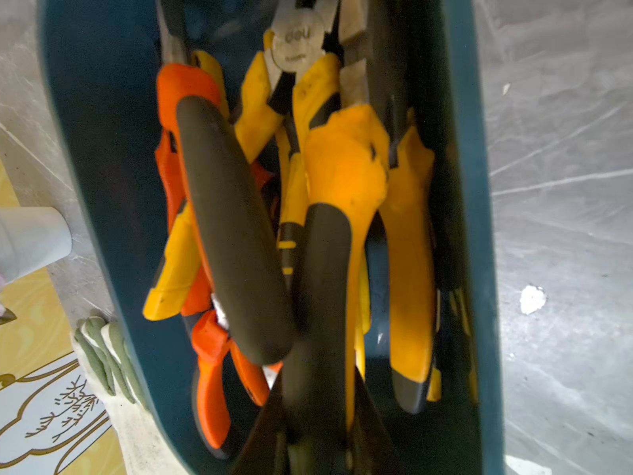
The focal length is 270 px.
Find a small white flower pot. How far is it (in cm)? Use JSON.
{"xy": [24, 236], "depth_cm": 23.4}
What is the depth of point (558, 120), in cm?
10.2
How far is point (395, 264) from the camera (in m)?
0.101
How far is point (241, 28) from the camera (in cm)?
13.9
